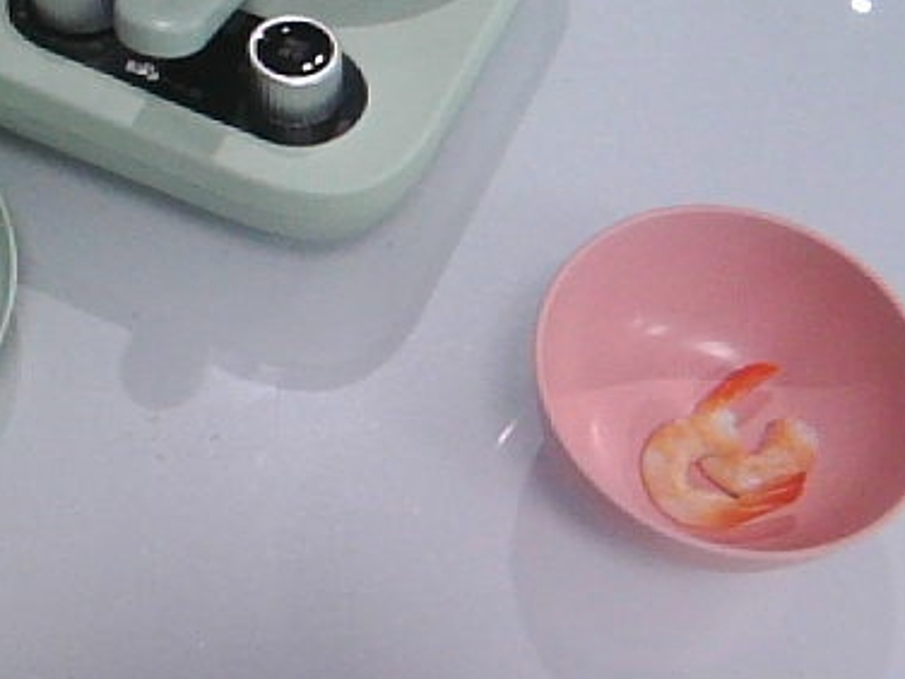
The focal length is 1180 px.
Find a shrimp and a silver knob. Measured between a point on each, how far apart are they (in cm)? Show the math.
Shrimp: pixel (696, 449), depth ≈ 41.8 cm
Silver knob: pixel (294, 51), depth ≈ 40.2 cm
Offset in the image plane ≈ 19.4 cm
Depth offset = 41.8 - 40.2 = 1.6 cm
Straight-line distance = √(offset in the image plane² + depth offset²) = √(19.4² + 1.6²) = 19.5 cm
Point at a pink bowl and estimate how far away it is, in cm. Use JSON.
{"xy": [679, 297], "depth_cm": 43.2}
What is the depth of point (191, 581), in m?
0.398
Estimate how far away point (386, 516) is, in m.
0.416
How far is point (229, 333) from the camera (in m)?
0.443
